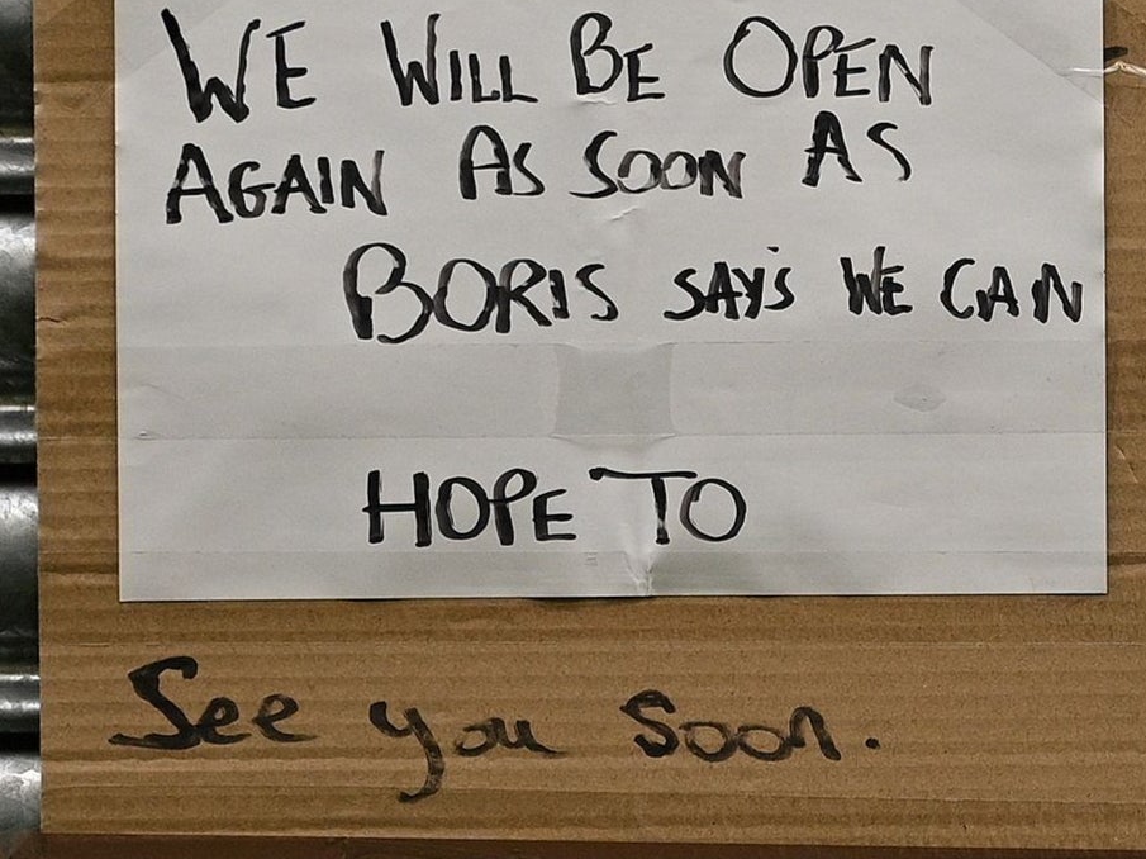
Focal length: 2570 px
The distance between the camera and the white paper note comes out to 76 cm.
